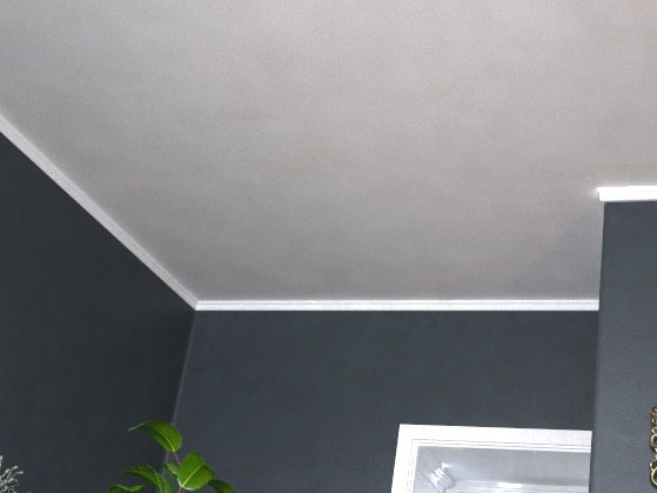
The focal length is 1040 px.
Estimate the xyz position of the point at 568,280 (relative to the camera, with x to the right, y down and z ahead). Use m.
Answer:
(1.22, 0.17, 5.24)

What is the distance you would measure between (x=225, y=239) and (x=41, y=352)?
43.2 inches

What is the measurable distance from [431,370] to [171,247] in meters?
1.53

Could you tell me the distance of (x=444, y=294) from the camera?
5627 millimetres

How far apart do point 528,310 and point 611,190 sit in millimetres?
1281

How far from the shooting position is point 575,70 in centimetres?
372

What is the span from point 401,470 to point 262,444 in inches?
32.7

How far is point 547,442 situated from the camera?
511cm

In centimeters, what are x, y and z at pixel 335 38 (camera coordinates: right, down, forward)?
(3, -74, 379)

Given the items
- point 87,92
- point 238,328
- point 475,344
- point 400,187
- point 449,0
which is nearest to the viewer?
point 449,0

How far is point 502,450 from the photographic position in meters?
5.22

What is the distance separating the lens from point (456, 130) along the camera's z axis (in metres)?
4.18

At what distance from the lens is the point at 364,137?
14.2ft

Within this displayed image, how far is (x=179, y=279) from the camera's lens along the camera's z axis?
5.98 m

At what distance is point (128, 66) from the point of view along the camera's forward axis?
416cm

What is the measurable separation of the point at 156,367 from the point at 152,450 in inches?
17.8

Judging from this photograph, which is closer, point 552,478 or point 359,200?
point 359,200

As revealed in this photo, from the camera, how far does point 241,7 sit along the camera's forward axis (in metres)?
3.72

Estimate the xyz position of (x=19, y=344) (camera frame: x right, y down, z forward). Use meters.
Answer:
(-1.37, 0.44, 4.71)

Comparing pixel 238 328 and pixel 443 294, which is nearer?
pixel 443 294

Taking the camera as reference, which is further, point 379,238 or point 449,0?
point 379,238

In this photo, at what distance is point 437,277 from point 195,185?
53.6 inches

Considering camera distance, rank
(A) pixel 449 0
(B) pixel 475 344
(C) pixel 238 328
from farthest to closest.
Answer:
(C) pixel 238 328, (B) pixel 475 344, (A) pixel 449 0
